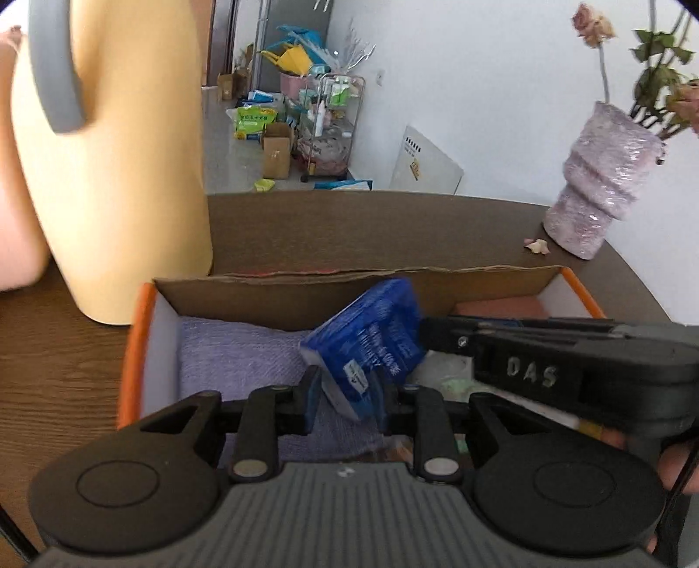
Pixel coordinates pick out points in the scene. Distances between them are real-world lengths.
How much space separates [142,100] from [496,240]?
40.6 centimetres

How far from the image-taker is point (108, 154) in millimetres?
126

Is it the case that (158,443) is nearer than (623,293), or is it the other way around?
(158,443)

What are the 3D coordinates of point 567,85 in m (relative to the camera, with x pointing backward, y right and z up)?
(-0.541, 0.539, 0.508)

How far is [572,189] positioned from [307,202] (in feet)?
1.29

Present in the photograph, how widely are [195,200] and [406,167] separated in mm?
1211

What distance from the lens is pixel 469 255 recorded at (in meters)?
0.35

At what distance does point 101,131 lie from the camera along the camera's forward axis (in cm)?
11.4

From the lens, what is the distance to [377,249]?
0.33m

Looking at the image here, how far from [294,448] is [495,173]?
94.5 centimetres

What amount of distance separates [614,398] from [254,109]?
8.425 feet

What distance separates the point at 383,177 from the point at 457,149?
53.8cm

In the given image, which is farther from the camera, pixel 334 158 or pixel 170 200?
pixel 334 158

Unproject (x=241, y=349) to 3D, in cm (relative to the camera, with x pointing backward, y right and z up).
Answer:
(-17.3, -5.9, -3.2)

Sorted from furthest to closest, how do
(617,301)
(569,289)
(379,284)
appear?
(617,301), (569,289), (379,284)

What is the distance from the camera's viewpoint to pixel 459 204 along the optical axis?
1.439 ft

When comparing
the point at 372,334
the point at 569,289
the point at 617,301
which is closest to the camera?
the point at 372,334

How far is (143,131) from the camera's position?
135mm

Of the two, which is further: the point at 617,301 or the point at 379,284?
the point at 617,301

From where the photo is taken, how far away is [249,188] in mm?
1792

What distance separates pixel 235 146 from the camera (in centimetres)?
221.2

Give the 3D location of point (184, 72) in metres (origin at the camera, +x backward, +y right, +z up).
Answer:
(-0.140, -0.095, 0.128)

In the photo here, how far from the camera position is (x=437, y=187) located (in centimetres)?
110.5
